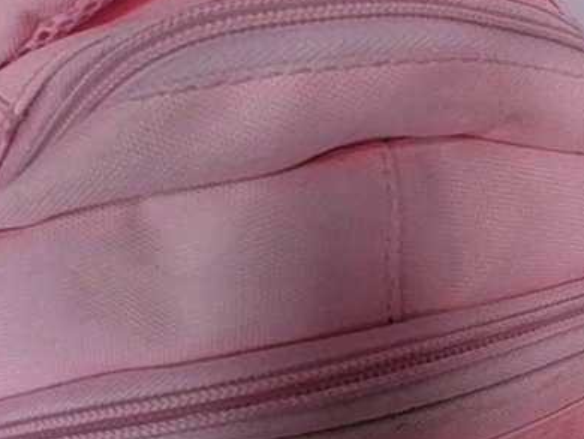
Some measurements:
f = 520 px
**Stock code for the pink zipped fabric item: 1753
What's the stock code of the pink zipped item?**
Stock code 1753

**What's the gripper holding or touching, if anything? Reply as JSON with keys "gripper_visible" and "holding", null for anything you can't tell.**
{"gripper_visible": false, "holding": null}

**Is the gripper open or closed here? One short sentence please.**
No gripper is visible in this photo, so I can't tell.

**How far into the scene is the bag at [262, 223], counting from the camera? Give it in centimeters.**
~8.5 centimetres

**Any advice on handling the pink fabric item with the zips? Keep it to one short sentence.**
Grip a thick fold of the fabric and avoid snagging the zip teeth.

